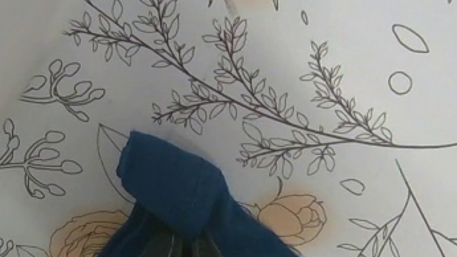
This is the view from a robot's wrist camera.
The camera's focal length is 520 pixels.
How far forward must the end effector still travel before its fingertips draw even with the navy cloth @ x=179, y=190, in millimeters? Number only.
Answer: 7
